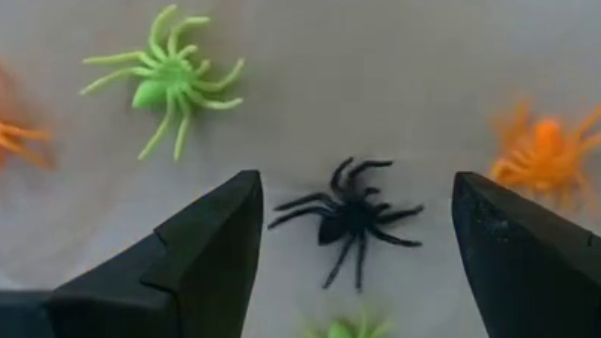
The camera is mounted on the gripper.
Q1. To stop the green spider at (169, 87) from being pushed sideways into the black spider at (346, 215), which side of the green spider at (169, 87) should a stopper go on, right or left, as the camera sees it?
1: left
2: right
A1. 2

Q2. Which has less clearance from the photo's top edge, the black spider at (346, 215) or the green spider at (169, 87)?
1: the black spider
2: the green spider
A2. 2

Q3. Bucketing x into two bins where bin 0 is the right half, which does the green spider at (169, 87) fall in, column 1 or column 0?
1: column 0
2: column 1
A3. 2

